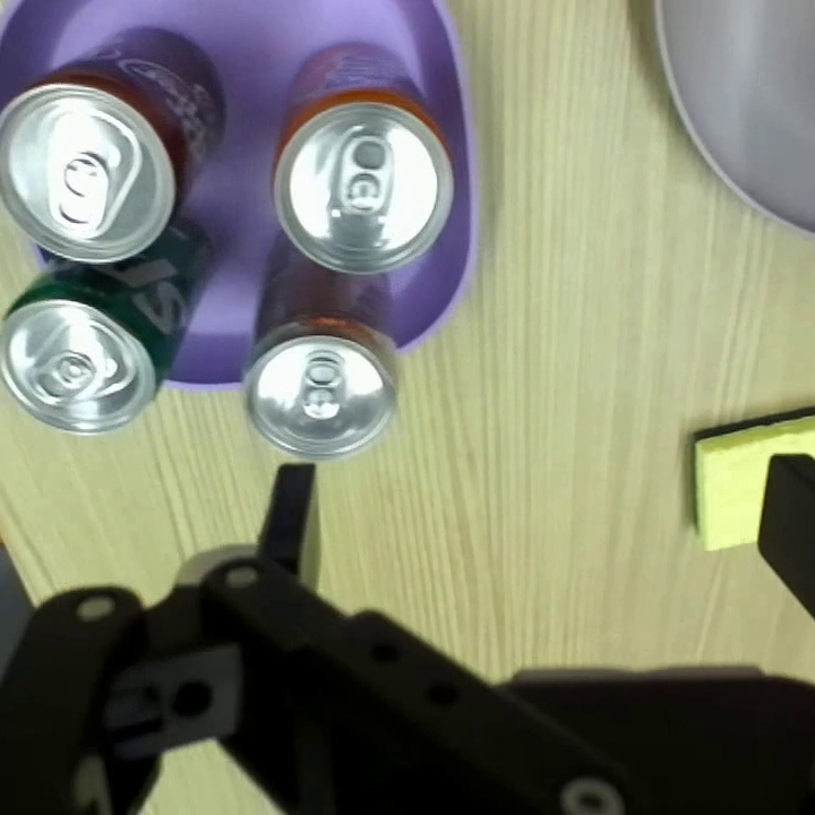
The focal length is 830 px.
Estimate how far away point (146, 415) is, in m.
0.41
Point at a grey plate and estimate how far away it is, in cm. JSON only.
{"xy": [778, 63], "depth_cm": 33.4}
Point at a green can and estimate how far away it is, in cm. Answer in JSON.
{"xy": [93, 329], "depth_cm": 27.3}
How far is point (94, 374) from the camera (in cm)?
28.0
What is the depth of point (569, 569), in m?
0.48
